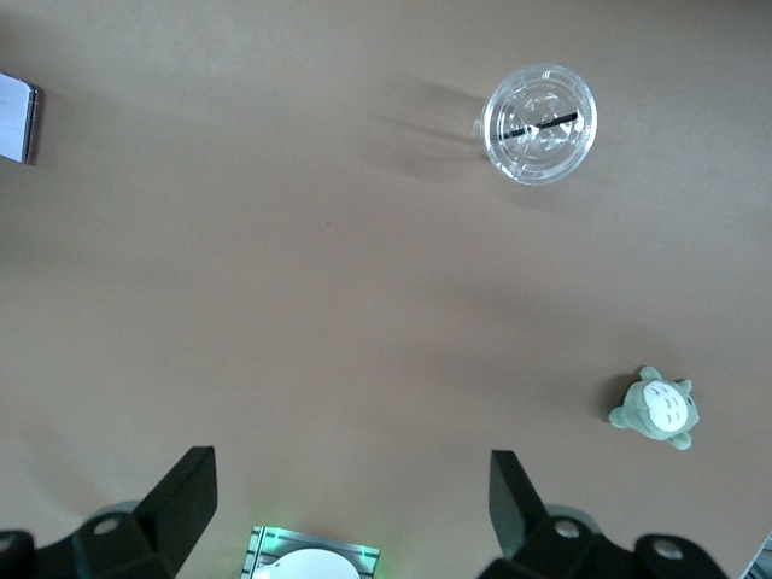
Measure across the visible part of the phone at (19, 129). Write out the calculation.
Real size: about 8.5 cm
Edge pixels: (19, 80), (19, 162)
Size in pixels = 162 - 80 = 82 px
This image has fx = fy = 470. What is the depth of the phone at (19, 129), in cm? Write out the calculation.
Depth = focal length * real size / size in pixels = 470 * 8.5 / 82 = 48.7 cm
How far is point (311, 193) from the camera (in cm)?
54.1
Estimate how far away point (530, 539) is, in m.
0.104
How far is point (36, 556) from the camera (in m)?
0.103
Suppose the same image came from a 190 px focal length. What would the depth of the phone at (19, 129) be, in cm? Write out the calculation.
Depth = focal length * real size / size in pixels = 190 * 8.5 / 82 = 19.7 cm
